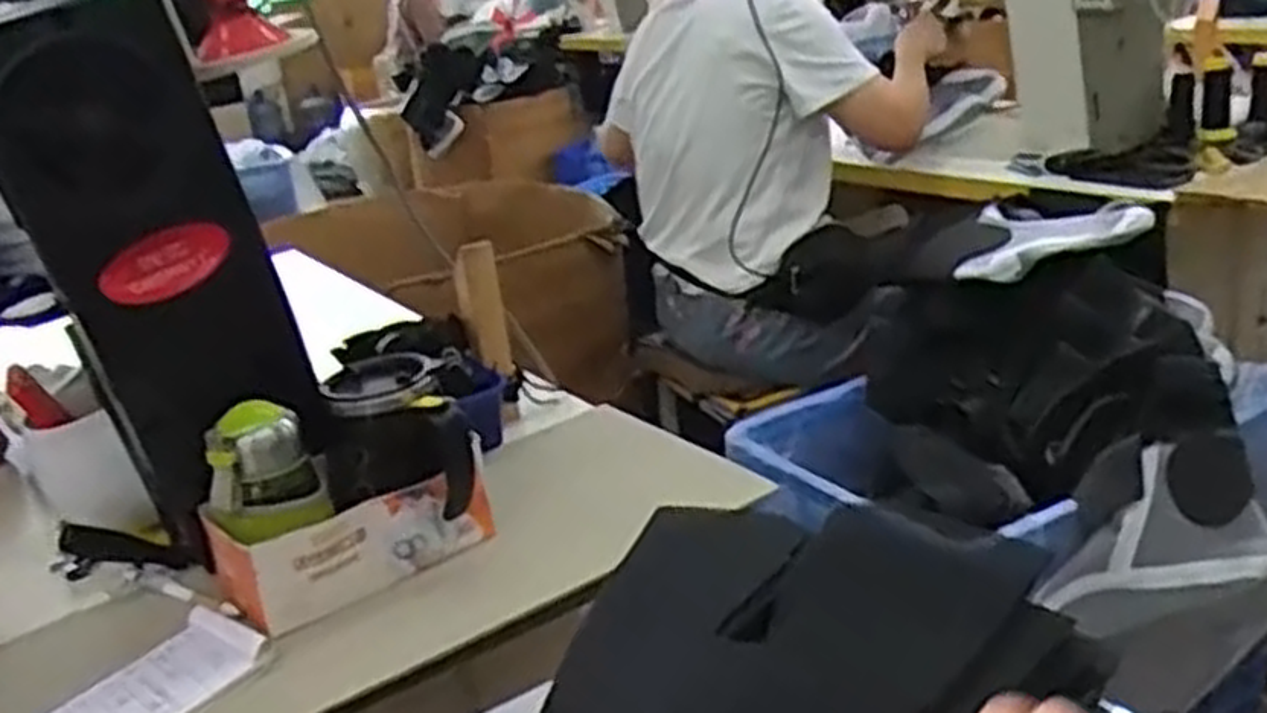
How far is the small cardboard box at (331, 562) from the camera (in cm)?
83.0
